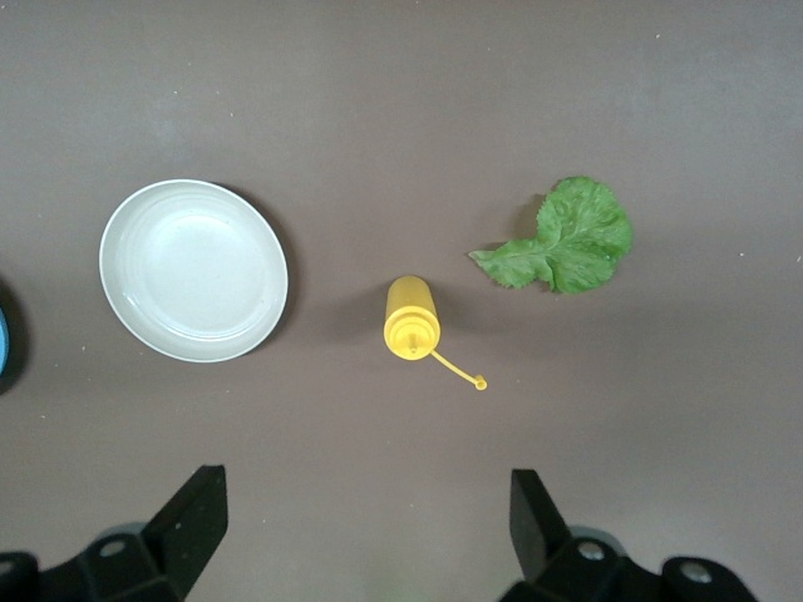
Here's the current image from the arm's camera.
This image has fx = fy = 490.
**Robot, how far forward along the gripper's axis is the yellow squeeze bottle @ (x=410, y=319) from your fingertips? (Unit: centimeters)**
Counting only the direction the gripper points, the yellow squeeze bottle @ (x=410, y=319) is ahead of the jaw tips by 24 cm.

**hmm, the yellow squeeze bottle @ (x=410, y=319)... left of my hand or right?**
To center on the yellow squeeze bottle @ (x=410, y=319), the arm must translate right.

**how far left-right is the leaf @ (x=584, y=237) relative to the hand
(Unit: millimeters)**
To line the gripper up with the leaf @ (x=584, y=237), it needs to move 205 mm right.

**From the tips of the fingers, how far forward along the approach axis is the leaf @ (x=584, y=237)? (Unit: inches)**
The approach-axis offset between the TCP and the leaf @ (x=584, y=237) is 14 in.

